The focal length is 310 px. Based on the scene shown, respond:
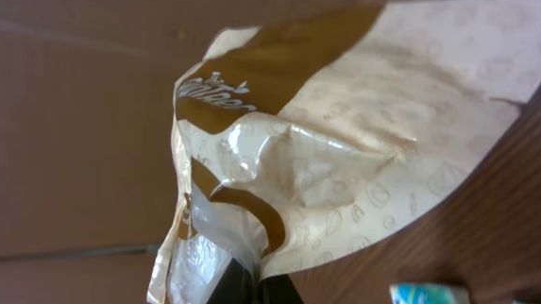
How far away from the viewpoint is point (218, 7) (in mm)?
392

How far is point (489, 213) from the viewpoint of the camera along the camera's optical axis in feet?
0.91

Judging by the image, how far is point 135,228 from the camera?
2.473ft

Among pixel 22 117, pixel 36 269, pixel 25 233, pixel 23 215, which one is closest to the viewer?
pixel 22 117

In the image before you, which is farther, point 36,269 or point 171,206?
point 36,269

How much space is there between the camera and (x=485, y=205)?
28.1 centimetres

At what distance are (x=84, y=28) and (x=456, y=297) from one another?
48.6 cm

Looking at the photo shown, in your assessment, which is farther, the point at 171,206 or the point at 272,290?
the point at 171,206

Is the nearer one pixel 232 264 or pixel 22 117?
pixel 232 264

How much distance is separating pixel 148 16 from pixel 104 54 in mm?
79

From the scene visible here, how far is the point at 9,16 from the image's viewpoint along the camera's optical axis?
12.66 inches

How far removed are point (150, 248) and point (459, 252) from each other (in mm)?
807

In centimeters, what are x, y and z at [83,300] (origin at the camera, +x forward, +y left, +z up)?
(89.0, 56.3, -44.7)

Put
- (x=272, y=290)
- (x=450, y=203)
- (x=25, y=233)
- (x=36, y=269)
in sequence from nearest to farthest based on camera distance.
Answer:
(x=272, y=290) → (x=450, y=203) → (x=25, y=233) → (x=36, y=269)

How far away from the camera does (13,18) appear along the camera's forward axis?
324mm

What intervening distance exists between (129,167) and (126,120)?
4.96 inches

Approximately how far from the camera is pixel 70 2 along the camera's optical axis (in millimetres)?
331

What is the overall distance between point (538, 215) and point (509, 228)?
0.02 meters

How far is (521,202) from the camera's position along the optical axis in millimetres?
260

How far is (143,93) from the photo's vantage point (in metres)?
0.46

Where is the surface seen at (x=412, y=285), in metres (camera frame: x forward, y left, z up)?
(0.317, -0.145, -0.137)

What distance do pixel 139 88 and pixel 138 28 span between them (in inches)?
3.71

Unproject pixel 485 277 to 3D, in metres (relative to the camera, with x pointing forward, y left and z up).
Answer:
(0.277, -0.192, -0.112)
